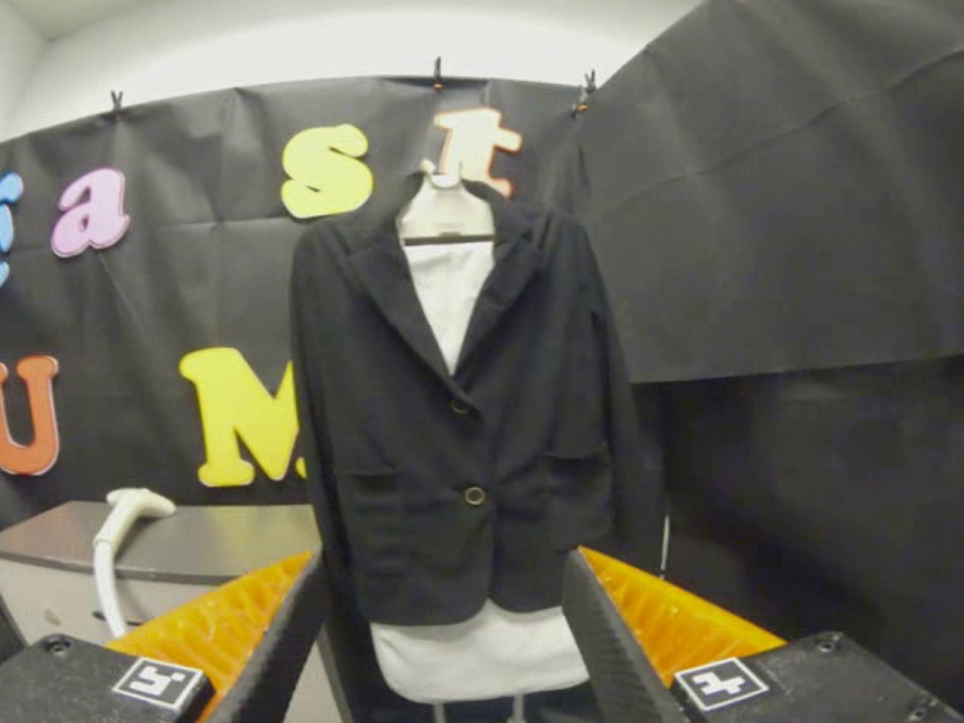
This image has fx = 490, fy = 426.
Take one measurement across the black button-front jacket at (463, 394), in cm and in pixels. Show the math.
Actual size ≈ 42.3 cm
Opposite edges: (301, 435), (618, 357)
Apparent size = sqrt((618 - 301)^2 + (435 - 357)^2) = 326 px
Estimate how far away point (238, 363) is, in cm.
85.7
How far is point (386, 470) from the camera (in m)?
0.551
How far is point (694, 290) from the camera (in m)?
0.710
